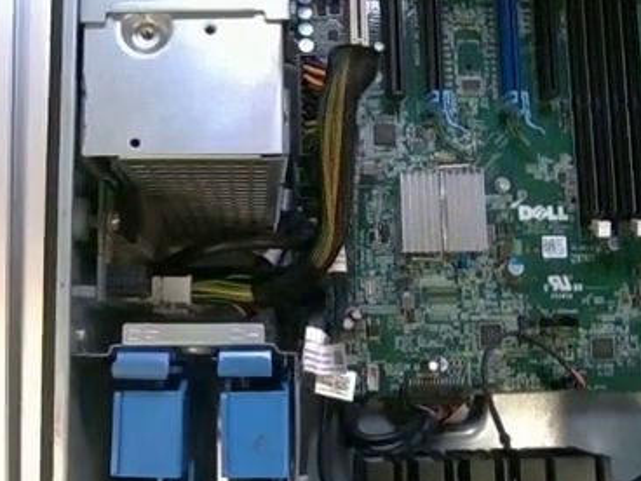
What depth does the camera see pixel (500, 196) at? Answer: Roughly 0.365 m from the viewpoint.
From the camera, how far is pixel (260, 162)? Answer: Estimated at 0.216 m.
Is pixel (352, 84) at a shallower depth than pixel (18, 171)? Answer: Yes.
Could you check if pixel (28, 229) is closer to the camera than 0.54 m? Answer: Yes.
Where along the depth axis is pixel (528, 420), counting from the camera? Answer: Approximately 0.364 m.
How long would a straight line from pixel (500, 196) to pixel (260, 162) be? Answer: Around 0.186 m, point to point.
